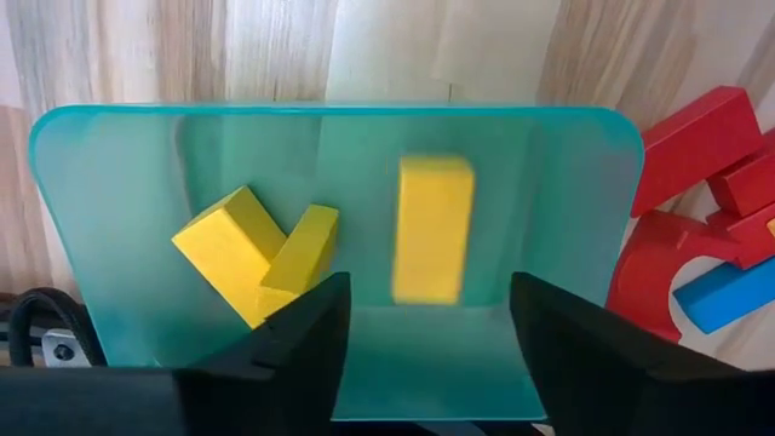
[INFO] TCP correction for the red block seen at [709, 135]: Right by 12.5 cm, up by 3.4 cm
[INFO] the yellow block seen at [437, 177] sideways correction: Right by 0.7 cm
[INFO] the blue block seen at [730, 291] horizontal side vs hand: Right
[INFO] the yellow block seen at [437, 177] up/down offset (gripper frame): Up by 2.1 cm
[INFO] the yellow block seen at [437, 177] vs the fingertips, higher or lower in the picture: Higher
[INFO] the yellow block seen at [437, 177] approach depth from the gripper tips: 4.6 cm
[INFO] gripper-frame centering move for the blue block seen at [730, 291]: Right by 16.2 cm, down by 4.5 cm
